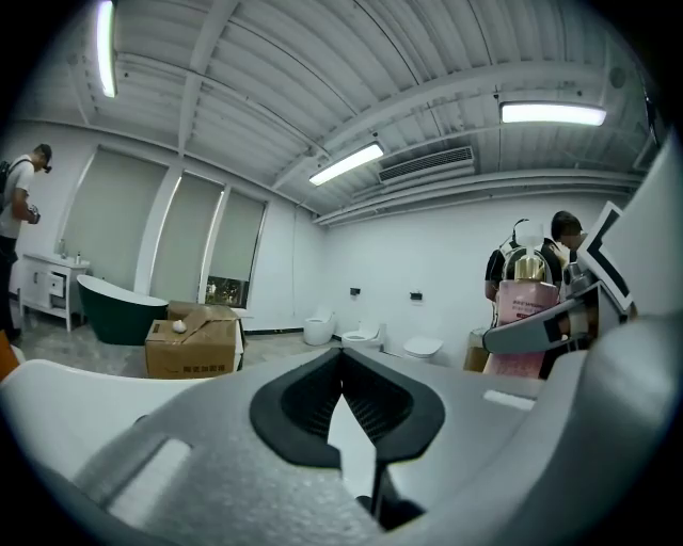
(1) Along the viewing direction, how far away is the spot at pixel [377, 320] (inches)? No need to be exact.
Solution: around 91 inches
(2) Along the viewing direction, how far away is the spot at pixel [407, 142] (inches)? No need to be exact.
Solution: around 65 inches
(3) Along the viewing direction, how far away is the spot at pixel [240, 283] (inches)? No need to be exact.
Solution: around 104 inches
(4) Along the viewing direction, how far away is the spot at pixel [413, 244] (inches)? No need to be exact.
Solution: around 99 inches
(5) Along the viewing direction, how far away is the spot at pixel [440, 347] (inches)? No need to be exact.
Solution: around 65 inches
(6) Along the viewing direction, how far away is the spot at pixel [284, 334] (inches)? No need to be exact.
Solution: around 120 inches
